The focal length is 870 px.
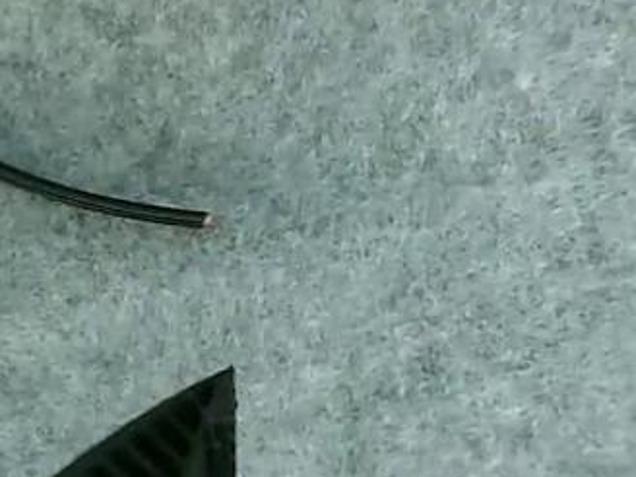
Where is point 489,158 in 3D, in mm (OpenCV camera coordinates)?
(33, -16, 173)

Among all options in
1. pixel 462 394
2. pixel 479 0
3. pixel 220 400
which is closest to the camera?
pixel 220 400

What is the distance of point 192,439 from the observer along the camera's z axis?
0.112 meters

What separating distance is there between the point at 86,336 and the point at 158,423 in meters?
0.083

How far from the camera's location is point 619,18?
165mm

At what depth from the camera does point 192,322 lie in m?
0.187

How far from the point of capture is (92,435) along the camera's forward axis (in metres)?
0.196

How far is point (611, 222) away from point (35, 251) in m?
0.119

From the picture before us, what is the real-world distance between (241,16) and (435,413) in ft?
0.300

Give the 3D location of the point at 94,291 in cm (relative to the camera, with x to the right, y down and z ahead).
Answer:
(-4.8, 1.2, 18.7)

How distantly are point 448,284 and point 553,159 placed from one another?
0.032 meters

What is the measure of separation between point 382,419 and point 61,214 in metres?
0.082

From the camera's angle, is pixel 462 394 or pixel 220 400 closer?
pixel 220 400

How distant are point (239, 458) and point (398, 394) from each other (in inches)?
1.54

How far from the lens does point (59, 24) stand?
0.567 feet

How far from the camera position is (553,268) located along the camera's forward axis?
17.8cm

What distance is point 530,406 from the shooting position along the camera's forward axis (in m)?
0.186

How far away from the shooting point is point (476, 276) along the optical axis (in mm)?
179

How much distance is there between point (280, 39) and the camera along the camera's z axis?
17.1 centimetres

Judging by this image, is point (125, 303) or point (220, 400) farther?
point (125, 303)

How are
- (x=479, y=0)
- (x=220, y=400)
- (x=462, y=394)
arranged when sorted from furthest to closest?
1. (x=462, y=394)
2. (x=479, y=0)
3. (x=220, y=400)

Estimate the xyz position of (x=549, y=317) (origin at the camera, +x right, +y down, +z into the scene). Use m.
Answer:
(0.047, 0.016, 0.181)
